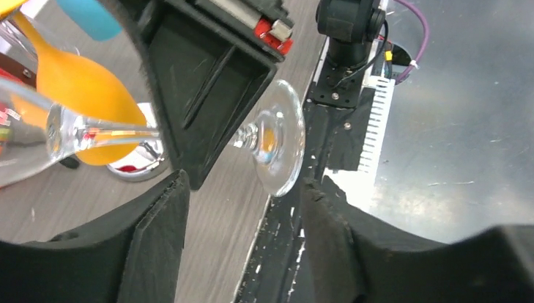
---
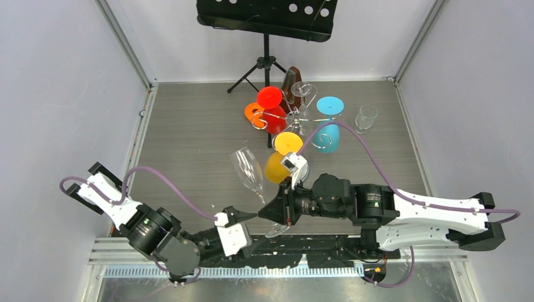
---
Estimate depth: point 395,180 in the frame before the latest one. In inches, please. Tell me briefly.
17.8 inches or so.
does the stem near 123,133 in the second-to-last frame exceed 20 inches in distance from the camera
No.
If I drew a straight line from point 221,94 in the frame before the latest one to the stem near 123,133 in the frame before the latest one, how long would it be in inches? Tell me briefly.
Around 2.2 inches.
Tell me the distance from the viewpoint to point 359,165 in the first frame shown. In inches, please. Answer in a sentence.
I'd say 18.5 inches.
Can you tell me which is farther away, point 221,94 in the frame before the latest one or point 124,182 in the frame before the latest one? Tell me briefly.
Farther: point 124,182 in the frame before the latest one
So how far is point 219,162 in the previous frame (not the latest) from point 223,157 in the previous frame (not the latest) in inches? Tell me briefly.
Looks like 0.4 inches.
